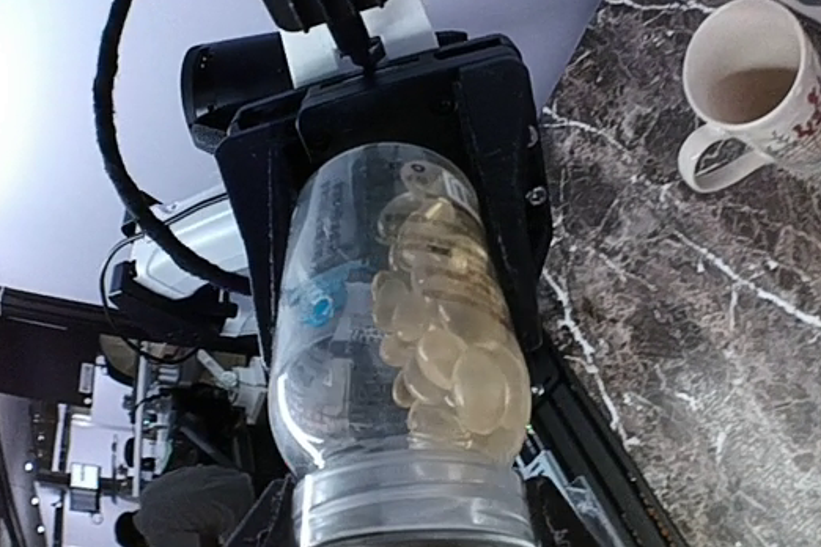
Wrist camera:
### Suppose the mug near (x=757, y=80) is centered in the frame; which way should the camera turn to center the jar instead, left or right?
left

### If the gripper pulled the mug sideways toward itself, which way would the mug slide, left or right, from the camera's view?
left

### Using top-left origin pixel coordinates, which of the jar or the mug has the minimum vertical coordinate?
the mug

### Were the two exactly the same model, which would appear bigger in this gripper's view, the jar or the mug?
the jar

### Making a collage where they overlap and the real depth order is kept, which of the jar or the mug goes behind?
the mug

